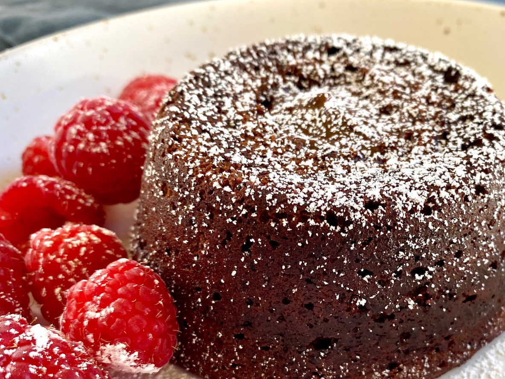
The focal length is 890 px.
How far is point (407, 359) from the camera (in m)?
0.170
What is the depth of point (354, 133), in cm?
17.2
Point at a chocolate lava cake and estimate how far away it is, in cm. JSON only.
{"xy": [334, 217], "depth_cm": 15.7}
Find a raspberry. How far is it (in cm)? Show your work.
Position in the image: (123, 318)
Opposite edges: (77, 283), (172, 352)
Span in the image = √((172 − 77)² + (352 − 283)²) = 117 px
True span ≈ 2.1 cm
Distance = focal length × true span / span in the image = 890 × 2.1 / 117 = 16.0 cm
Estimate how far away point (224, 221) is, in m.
0.161
